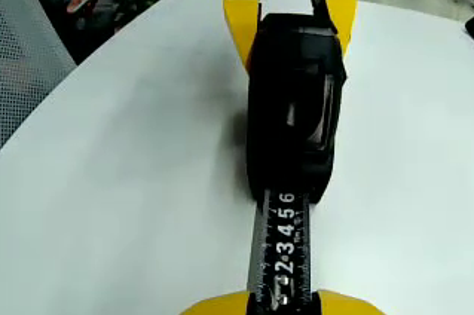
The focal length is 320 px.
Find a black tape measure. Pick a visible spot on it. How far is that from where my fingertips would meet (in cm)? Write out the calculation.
Where the fingertips would meet: at (293, 282), depth ≈ 12.5 cm
Black tape measure: at (283, 294), depth ≈ 12.0 cm
Ahead = object depth - fingertip depth = 12.0 - 12.5 = -0.5 cm
Right of the fingertips ≈ -0.5 cm
Down from the fingertips ≈ 0.3 cm
Total distance = √(ahead² + right² + down²) = √((-0.5)² + (-0.5)² + 0.3²) = 0.8 cm
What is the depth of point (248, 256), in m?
0.15
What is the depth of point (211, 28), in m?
0.37
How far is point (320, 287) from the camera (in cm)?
13.6
